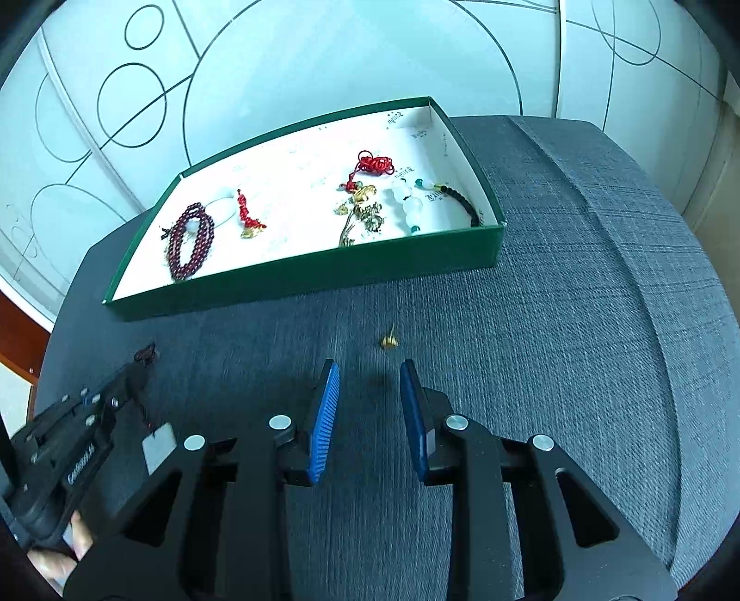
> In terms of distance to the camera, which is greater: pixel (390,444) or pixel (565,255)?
pixel (565,255)
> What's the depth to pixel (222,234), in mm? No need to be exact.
233
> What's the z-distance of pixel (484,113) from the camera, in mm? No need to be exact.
305
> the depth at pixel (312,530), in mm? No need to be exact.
100
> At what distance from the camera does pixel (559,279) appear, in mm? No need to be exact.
144
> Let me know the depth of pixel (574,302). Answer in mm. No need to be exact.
134
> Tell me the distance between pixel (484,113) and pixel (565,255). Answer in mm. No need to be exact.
274
